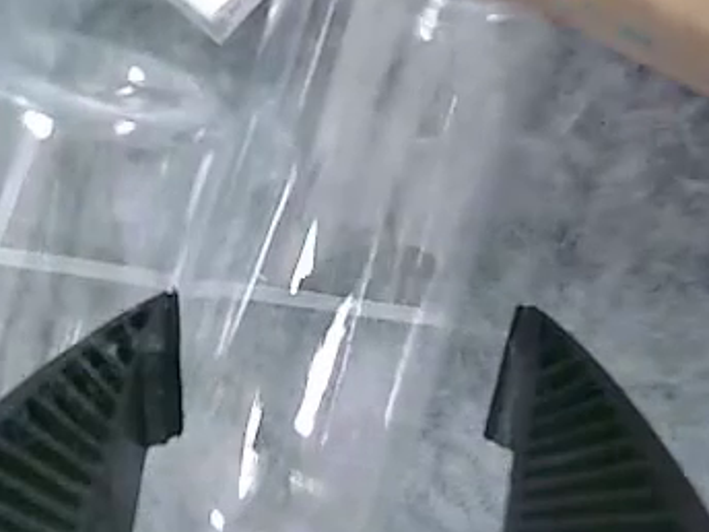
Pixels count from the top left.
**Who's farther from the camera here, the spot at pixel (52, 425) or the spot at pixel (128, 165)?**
the spot at pixel (128, 165)

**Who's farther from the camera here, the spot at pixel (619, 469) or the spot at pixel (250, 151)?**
the spot at pixel (250, 151)

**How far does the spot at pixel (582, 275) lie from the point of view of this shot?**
7 in

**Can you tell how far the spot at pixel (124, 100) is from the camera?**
6 in

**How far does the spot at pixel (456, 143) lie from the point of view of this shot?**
7 in

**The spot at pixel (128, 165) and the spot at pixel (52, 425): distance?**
3 in

